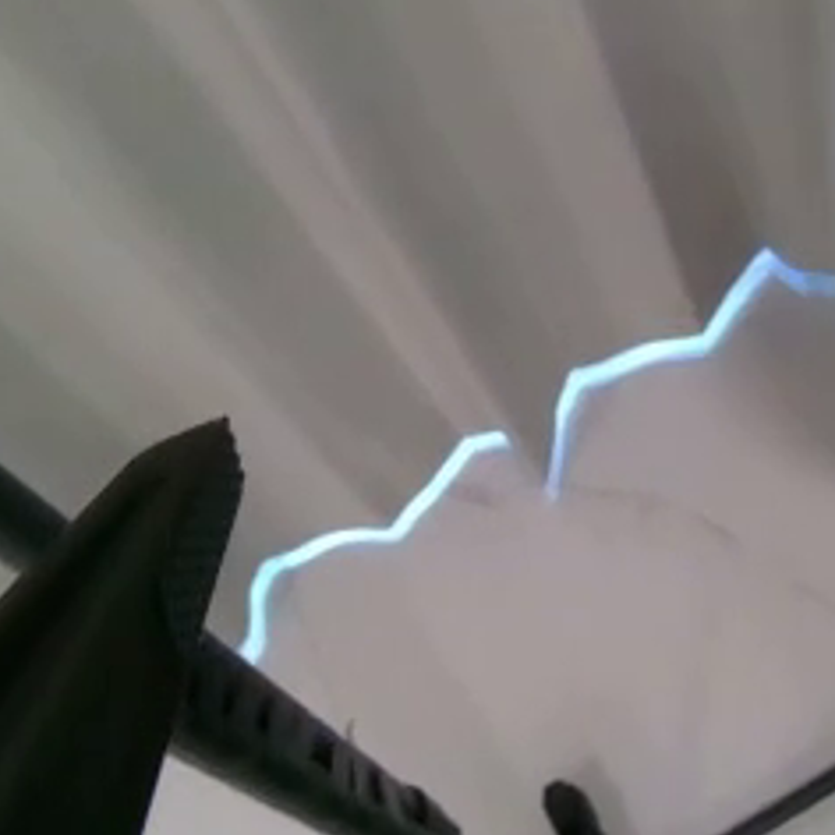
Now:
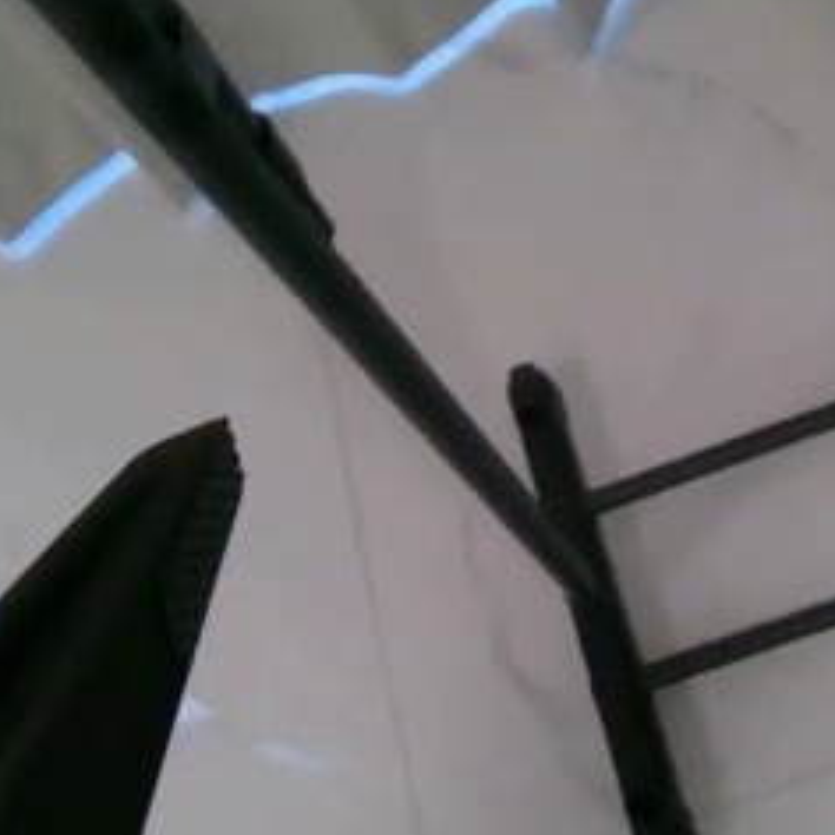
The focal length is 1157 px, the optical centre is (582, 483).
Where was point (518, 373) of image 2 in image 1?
[550, 790]
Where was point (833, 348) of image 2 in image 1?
[807, 721]
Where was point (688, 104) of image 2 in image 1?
[639, 518]
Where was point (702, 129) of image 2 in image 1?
[655, 538]
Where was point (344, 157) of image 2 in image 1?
[354, 614]
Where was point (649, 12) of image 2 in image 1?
[587, 441]
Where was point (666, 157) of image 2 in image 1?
[631, 568]
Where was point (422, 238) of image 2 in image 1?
[436, 670]
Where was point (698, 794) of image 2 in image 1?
out of view
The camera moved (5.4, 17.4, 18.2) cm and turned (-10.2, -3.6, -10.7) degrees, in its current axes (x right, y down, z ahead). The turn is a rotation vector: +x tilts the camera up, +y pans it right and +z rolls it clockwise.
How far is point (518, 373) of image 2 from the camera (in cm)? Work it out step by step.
Match in image 1: (550, 790)
Lens distortion: small
Corrected for the turn = (550, 790) rotated by (10.2, 3.6, 10.7) degrees = (586, 574)
Parallax in y = 574 - 373 = 201 px
Pixels from centre = 574 - 483 = 91 px
Depth = (focal length * move down - pixels from centre * move ahead) / parallax = (1157 * 17.4 - 91 * 18.2) / 201 = (20131.8 - 1656.2) / 201 = 18475.6 / 201 = 91.9 cm
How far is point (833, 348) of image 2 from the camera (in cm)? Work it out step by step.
Match in image 1: (807, 721)
Lens distortion: small
Corrected for the turn = (807, 721) rotated by (10.2, 3.6, 10.7) degrees = (848, 558)
Parallax in y = 558 - 348 = 210 px
Pixels from centre = 558 - 483 = 75 px
Depth = (focal length * move down - pixels from centre * move ahead) / parallax = (1157 * 17.4 - 75 * 18.2) / 210 = (20131.8 - 1365) / 210 = 18766.8 / 210 = 89.4 cm
